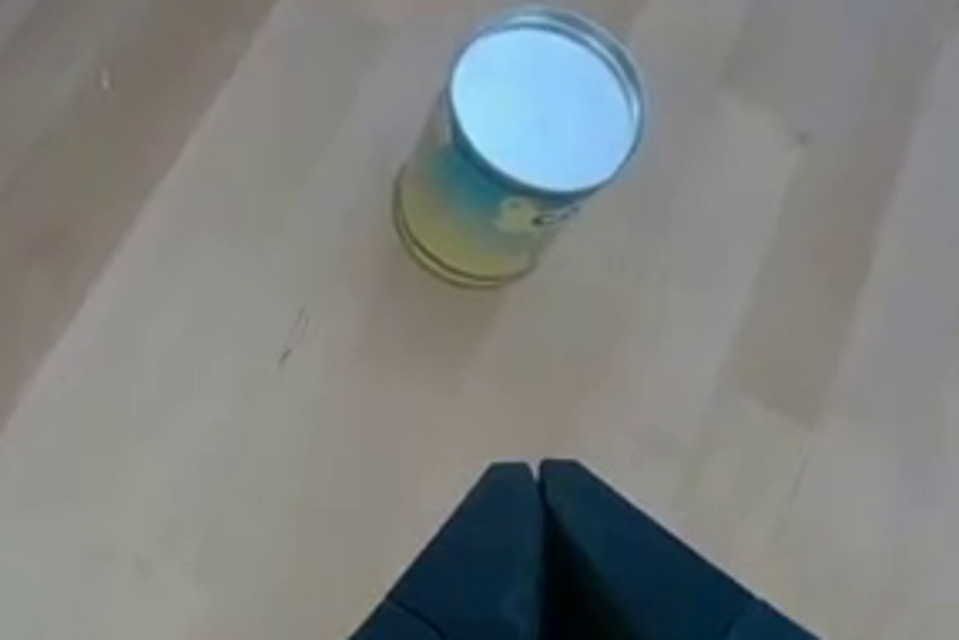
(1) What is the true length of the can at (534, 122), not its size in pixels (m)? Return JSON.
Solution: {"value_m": 0.112}
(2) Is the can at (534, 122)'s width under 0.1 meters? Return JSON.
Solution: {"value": true}
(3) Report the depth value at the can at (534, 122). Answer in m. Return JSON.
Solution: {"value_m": 0.358}
